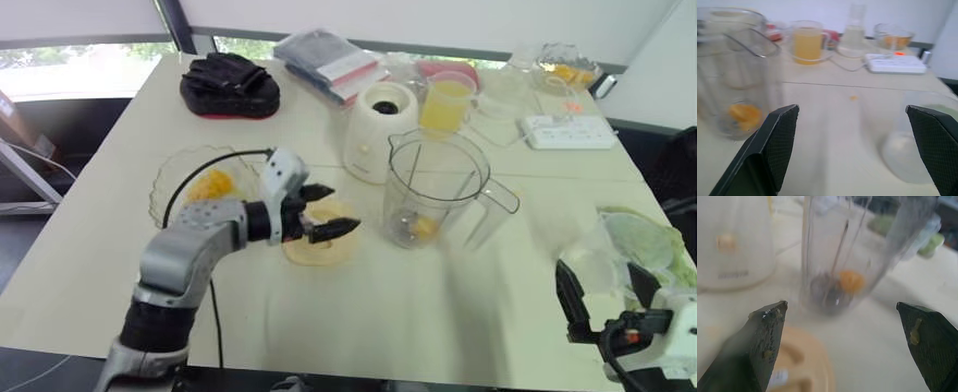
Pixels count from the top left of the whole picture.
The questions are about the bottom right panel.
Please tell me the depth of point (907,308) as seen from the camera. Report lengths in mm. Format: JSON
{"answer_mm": 88}

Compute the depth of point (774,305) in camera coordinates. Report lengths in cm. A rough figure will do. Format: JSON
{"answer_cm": 9}

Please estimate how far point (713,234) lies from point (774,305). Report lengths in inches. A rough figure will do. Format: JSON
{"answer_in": 6}

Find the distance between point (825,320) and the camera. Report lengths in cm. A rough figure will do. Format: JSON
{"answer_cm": 24}

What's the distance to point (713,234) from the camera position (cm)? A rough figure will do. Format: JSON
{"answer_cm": 18}

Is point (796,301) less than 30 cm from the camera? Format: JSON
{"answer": true}

